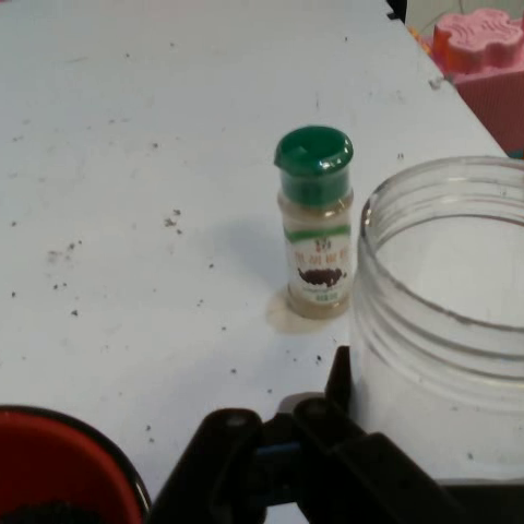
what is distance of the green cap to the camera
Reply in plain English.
Estimated at 12.0 inches.
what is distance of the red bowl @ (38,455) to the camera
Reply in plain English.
Estimated at 10.6 inches.
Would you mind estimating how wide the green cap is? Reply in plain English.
It's about 1.3 inches across.
